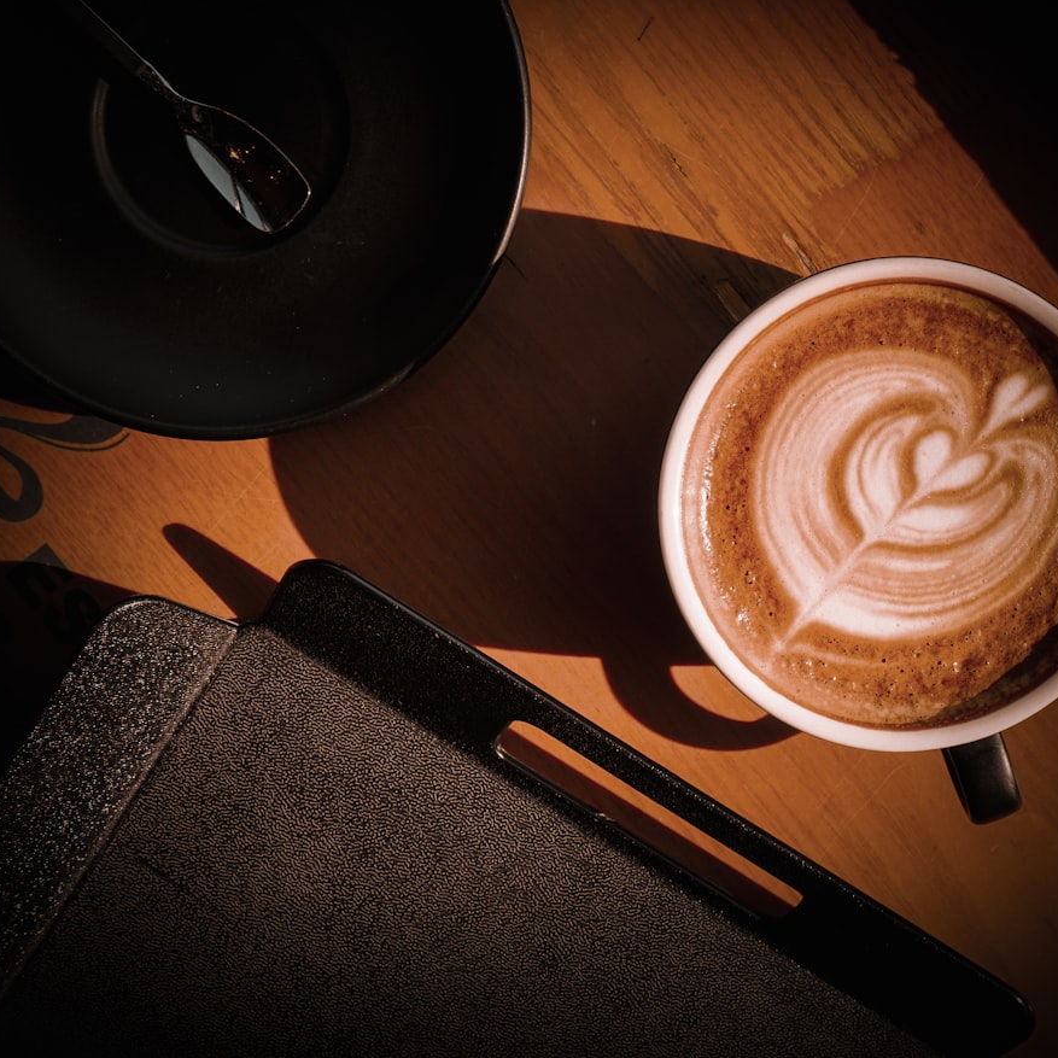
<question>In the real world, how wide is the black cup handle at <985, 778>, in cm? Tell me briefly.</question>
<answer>1.2 cm</answer>
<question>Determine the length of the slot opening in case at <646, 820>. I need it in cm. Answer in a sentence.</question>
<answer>It measures roughly 7.7 cm.</answer>
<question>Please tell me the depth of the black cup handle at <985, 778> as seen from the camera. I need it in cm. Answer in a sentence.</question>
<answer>The camera is 17.4 cm from the black cup handle at <985, 778>.</answer>
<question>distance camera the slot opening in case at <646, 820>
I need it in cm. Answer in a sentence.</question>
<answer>I'd estimate 19.6 cm.</answer>
